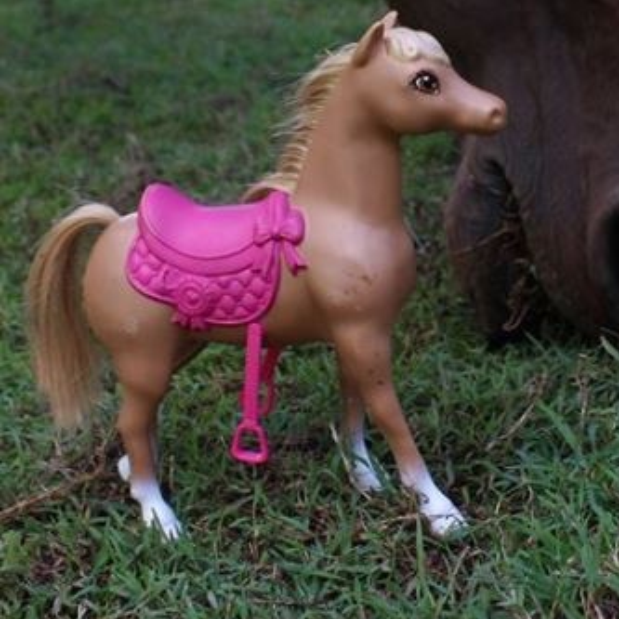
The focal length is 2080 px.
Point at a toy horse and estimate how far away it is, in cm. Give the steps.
Pixel: (244, 259)
Endpoints: (58, 422), (474, 88)
Size in the image = √((474 - 58)² + (422 - 88)²) = 533 px
True size ≈ 19.9 cm
Distance from the camera = focal length · true size / size in the image = 2080 · 19.9 / 533 = 77.7 cm
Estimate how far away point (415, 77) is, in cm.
76.0
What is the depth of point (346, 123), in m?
0.78
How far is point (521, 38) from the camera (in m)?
0.86
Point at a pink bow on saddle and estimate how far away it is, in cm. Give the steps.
Pixel: (283, 229)
Endpoints: (272, 194), (296, 272)
Size in the image = √((296 - 272)² + (272 - 194)²) = 82 px
True size ≈ 3.0 cm
Distance from the camera = focal length · true size / size in the image = 2080 · 3.0 / 82 = 76.1 cm
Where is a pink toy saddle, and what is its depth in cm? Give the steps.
Pixel: (220, 277)
Endpoints: (175, 188), (264, 460)
Size in the image = √((264 - 175)² + (460 - 188)²) = 286 px
True size ≈ 10.7 cm
Distance from the camera = focal length · true size / size in the image = 2080 · 10.7 / 286 = 77.8 cm
